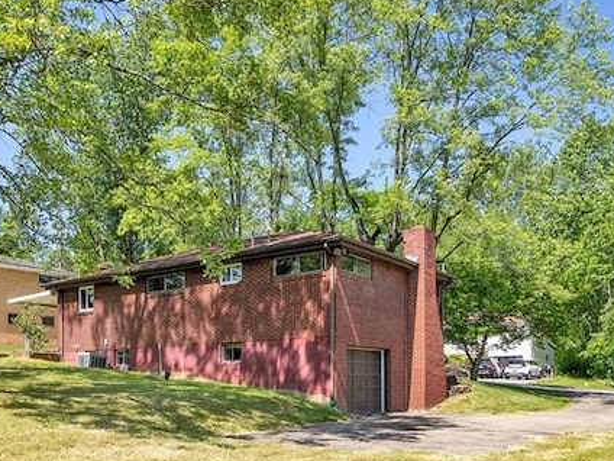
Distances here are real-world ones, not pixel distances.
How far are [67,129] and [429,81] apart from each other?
69.4 feet

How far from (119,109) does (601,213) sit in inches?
1179

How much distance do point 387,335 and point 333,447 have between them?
11.2m

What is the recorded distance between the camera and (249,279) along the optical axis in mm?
23001

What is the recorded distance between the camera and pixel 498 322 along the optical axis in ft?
114

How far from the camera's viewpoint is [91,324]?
28.9 metres

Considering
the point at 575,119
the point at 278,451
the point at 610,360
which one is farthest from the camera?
the point at 610,360

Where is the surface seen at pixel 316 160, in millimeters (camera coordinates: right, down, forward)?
(400, -3134, 31378)

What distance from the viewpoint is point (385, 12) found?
2829 cm

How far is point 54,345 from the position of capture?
35179 millimetres

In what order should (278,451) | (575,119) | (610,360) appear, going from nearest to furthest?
1. (278,451)
2. (575,119)
3. (610,360)

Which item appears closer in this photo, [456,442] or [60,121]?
[60,121]

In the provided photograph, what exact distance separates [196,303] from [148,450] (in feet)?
47.7

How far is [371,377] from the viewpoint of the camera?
22757mm

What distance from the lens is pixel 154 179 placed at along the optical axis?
15.2 meters

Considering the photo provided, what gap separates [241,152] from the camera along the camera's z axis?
34.6 metres

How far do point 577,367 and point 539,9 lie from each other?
30.9 metres

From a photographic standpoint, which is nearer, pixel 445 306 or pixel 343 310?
pixel 343 310

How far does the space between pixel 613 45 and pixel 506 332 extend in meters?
14.1

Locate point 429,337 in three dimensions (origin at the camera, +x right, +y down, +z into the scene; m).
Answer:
(4.18, 3.66, 24.46)

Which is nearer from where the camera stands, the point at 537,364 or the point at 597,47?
the point at 597,47

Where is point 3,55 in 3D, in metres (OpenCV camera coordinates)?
(-5.03, -2.90, 11.29)

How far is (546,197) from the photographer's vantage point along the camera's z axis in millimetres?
31982
